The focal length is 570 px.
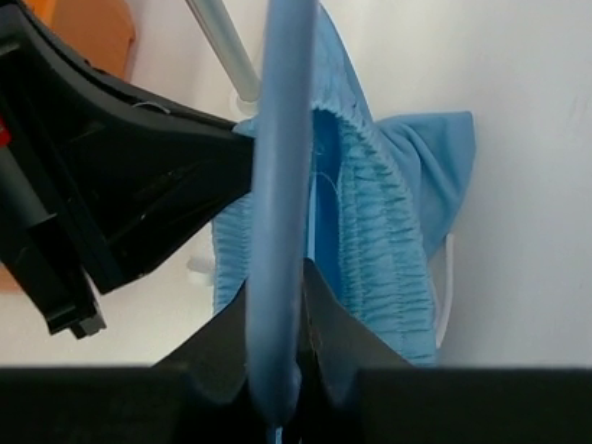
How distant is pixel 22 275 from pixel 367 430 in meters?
0.155

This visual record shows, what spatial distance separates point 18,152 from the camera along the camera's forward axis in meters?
0.144

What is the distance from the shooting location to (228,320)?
0.324ft

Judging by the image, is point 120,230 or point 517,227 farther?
point 517,227

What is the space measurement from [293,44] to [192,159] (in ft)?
0.412

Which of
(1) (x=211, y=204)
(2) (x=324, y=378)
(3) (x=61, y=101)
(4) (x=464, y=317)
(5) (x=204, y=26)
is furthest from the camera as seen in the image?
(4) (x=464, y=317)

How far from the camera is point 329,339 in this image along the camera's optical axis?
0.090 m

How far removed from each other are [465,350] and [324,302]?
0.415 meters

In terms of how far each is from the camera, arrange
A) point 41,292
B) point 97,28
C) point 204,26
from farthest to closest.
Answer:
point 97,28, point 204,26, point 41,292

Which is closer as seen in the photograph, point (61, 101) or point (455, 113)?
point (61, 101)

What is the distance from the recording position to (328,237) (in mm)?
240

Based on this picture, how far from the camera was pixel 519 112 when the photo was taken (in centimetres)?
52.5

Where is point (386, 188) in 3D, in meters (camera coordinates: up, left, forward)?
(0.014, -0.037, 0.235)

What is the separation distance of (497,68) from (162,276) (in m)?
0.383

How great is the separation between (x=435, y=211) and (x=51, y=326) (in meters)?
0.388

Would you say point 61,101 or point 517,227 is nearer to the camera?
point 61,101

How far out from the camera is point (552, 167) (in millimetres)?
508

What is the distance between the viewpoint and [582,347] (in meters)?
0.469

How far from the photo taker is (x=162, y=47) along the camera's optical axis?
621 millimetres

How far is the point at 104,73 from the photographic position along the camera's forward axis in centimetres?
19.7

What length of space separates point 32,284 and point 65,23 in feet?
1.244

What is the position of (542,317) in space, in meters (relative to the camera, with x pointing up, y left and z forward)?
(-0.080, -0.207, 0.480)

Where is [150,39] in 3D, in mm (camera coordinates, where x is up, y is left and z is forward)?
(205, 164, 626)
